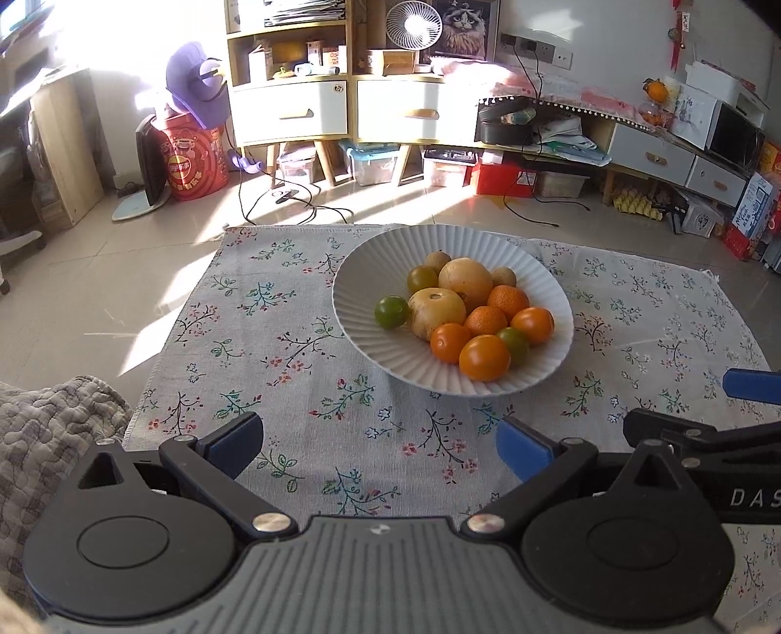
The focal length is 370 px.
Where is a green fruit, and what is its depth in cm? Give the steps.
Pixel: (391, 311)
Endpoints: (374, 312), (410, 312)
Size in pixels = 410 - 374 = 36 px
Real size: about 2.8 cm
Distance from the camera = focal length * real size / size in pixels = 370 * 2.8 / 36 = 28.8 cm
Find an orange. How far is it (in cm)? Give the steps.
Pixel: (483, 360)
Endpoints: (484, 335), (484, 381)
Size in pixels = 381 - 335 = 46 px
Real size: about 3.2 cm
Distance from the camera = focal length * real size / size in pixels = 370 * 3.2 / 46 = 25.7 cm
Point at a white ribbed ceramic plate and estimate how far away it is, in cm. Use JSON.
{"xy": [375, 269], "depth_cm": 33.5}
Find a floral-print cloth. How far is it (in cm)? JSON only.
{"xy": [356, 441], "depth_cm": 24.7}
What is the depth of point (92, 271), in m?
0.928
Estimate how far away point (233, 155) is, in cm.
115.0
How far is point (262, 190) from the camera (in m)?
1.168
